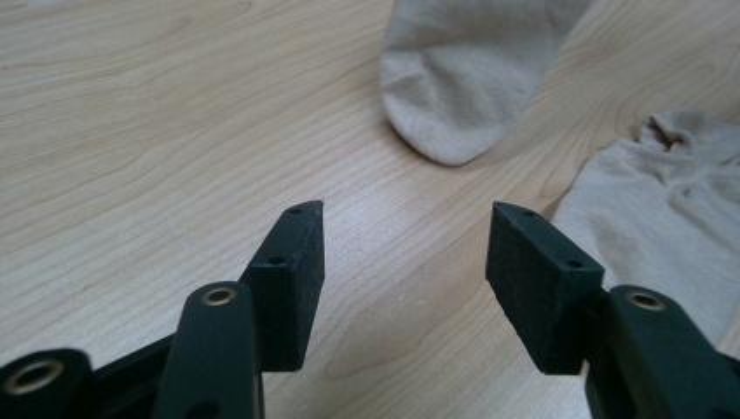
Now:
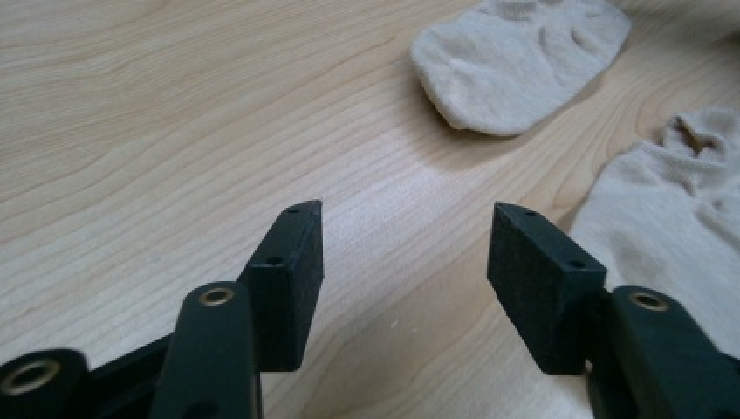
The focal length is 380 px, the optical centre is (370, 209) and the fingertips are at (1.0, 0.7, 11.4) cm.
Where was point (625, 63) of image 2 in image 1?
[604, 70]
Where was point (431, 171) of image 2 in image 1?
[431, 167]
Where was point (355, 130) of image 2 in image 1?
[362, 131]
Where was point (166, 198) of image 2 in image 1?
[198, 191]
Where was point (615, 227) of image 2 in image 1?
[594, 212]
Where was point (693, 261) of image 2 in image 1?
[664, 240]
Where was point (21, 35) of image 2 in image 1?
[62, 53]
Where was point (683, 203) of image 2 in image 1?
[655, 191]
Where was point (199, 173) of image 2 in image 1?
[226, 171]
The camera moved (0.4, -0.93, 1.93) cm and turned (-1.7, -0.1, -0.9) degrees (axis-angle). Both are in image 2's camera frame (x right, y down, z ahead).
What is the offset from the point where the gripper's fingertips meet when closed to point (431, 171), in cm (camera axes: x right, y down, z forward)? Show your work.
Match in image 1: (431, 167)
Lens distortion: small, but the parallax is too slight for a reliable depth
Depth: about 16.5 cm
Right of the camera = (x - centre x) * depth / focal length = (431 - 370) * 16.5 / 380 = 2.6 cm
Down from the camera = (y - centre y) * depth / focal length = (171 - 209) * 16.5 / 380 = -1.6 cm
Offset = (right, down, depth) - fingertips = (2.6, -1.6, 16.5) - (1.0, 0.7, 11.4) = (1.6, -2.3, 5.1) cm
If I closed now, would that point be between the fingertips? no
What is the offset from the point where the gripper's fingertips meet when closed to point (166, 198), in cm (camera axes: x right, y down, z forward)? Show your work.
Match in image 1: (198, 191)
Lens distortion: small
With the camera's turn undone = (198, 191) rotated by (1.7, 0.1, 0.9) degrees = (199, 177)
Disparity in x = 199 - 166 = 33 px
Pixels from centre = 199 - 370 = -171 px
Depth = (focal length * move right - pixels from centre * move ahead) / disparity = (380 * 0.4 - (-171) * 1.93) / 33 = (152 - (-330.03)) / 33 = 482.03 / 33 = 14.6 cm
Right of the camera = (x - centre x) * depth / focal length = (166 - 370) * 14.6 / 380 = -7.8 cm
Down from the camera = (y - centre y) * depth / focal length = (198 - 209) * 14.6 / 380 = -0.4 cm
Offset = (right, down, depth) - fingertips = (-7.8, -0.4, 14.6) - (1.0, 0.7, 11.4) = (-8.8, -1.1, 3.2) cm
If I closed now, would that point be between the fingertips? no
